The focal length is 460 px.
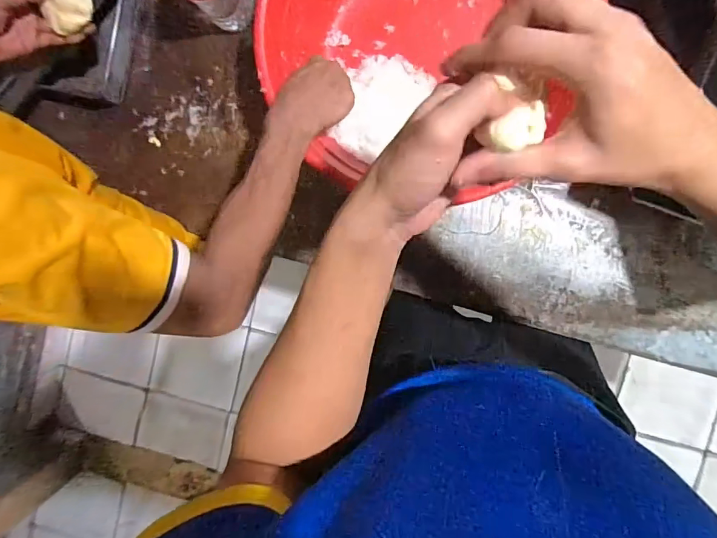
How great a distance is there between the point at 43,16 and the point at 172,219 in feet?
1.05

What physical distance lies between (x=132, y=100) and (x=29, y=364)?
125.4 centimetres

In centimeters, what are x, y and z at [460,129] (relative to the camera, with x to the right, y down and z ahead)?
(5.7, -7.7, 24.4)

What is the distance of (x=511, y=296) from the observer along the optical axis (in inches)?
28.36

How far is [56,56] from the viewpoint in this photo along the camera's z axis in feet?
2.39

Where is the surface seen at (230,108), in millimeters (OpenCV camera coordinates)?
(-206, -262, 732)

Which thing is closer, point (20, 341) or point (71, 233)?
point (71, 233)

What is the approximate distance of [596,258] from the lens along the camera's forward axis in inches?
27.23

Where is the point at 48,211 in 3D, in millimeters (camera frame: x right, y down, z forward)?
(-232, -45, 353)

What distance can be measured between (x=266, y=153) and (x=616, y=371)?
144.1 cm

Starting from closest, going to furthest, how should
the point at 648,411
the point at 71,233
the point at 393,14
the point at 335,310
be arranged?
the point at 335,310 < the point at 71,233 < the point at 393,14 < the point at 648,411

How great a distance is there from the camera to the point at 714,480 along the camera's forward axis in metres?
1.55

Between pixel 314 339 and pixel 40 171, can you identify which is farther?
pixel 40 171

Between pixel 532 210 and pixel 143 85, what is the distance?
2.167ft

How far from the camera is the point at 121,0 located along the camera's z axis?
689 mm

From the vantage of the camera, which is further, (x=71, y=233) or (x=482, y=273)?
(x=482, y=273)

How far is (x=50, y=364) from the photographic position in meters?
1.74

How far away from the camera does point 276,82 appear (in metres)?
0.58

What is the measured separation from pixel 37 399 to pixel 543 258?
181.8cm

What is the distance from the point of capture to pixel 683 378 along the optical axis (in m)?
1.45

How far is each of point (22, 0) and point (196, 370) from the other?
55.97 inches

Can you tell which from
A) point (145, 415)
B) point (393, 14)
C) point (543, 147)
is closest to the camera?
point (543, 147)

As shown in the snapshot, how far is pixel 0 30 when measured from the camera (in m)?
0.57
